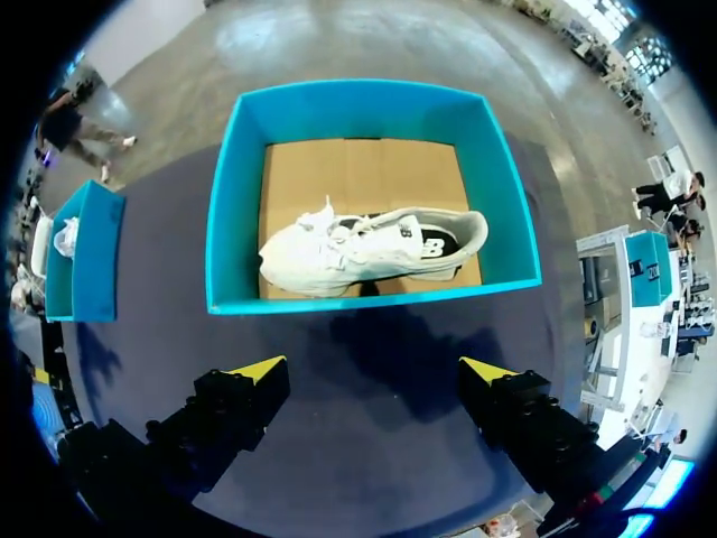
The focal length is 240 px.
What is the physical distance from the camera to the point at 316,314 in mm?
334

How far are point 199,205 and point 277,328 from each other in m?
0.27

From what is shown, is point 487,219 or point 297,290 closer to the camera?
point 297,290

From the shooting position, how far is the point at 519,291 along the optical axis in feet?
1.24

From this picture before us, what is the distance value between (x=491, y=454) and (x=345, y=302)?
17.80 inches

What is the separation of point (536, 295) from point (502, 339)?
117mm

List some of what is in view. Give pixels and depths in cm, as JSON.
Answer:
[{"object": "shoebox", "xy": [370, 103], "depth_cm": 28.6}, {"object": "shoe", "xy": [370, 250], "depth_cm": 24.8}]

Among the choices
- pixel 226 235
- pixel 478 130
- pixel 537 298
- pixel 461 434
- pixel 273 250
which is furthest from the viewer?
pixel 537 298

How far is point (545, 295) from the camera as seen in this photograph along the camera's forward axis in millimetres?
385

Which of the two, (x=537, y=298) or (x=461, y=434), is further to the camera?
(x=537, y=298)

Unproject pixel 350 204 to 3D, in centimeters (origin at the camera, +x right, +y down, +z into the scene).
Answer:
(-3.8, -11.0, 35.4)

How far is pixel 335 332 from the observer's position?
0.33m

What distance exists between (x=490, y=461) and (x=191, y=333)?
2.050ft

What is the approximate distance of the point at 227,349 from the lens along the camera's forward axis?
31.1 centimetres

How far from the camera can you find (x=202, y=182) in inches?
13.25

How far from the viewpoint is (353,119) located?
31.9 cm

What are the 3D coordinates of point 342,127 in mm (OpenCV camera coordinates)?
(-54, -248, 336)

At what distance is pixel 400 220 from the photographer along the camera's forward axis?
0.26 metres
